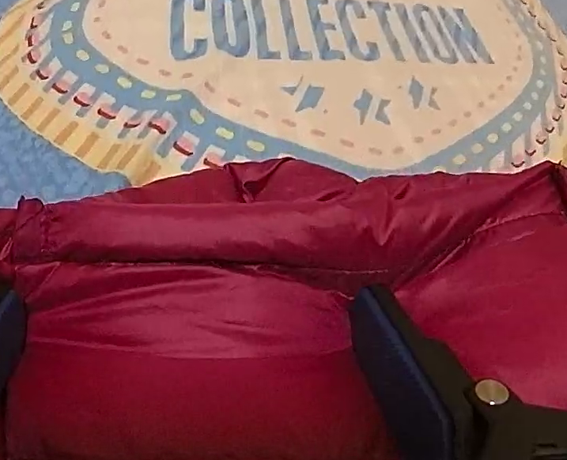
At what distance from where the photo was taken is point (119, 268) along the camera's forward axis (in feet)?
0.395

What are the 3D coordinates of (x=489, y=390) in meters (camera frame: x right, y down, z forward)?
(0.037, 0.029, 0.080)

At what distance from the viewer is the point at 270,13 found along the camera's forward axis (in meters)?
0.240

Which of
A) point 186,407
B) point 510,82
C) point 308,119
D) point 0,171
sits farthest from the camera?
point 510,82

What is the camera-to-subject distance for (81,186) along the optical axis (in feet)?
0.524

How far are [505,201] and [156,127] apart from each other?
0.419ft

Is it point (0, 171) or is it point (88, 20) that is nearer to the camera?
point (0, 171)

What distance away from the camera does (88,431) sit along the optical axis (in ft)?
0.322

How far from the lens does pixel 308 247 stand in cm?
12.9

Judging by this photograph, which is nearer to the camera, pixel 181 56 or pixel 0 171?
pixel 0 171

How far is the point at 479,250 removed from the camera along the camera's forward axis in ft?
0.464

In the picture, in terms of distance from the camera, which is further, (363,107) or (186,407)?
(363,107)

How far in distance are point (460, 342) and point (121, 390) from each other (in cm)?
8.3

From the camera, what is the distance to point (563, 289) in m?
0.124

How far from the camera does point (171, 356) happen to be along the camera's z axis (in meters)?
0.116

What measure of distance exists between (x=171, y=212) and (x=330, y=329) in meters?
0.051

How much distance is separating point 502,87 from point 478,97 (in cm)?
2.2

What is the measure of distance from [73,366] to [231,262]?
0.048 metres

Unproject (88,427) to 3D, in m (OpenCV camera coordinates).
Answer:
(-0.041, 0.046, 0.099)

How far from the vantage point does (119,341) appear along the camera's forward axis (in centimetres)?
11.6

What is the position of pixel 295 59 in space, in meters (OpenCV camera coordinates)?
(0.007, -0.077, 0.217)

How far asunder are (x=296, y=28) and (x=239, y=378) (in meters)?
0.181

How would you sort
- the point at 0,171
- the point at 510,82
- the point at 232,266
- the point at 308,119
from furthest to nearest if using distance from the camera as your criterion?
1. the point at 510,82
2. the point at 308,119
3. the point at 0,171
4. the point at 232,266
